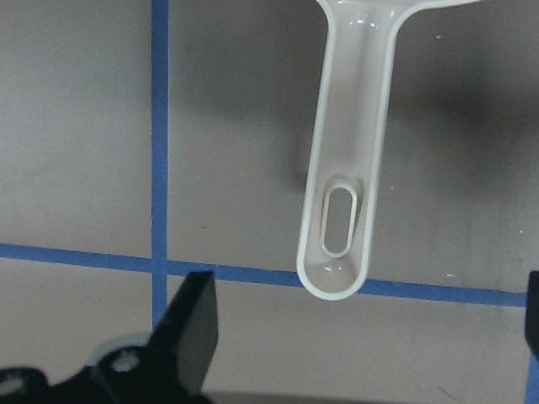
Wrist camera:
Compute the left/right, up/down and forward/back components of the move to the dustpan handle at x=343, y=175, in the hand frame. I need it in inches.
Left 0.4 inches, up 0.4 inches, forward 3.3 inches.
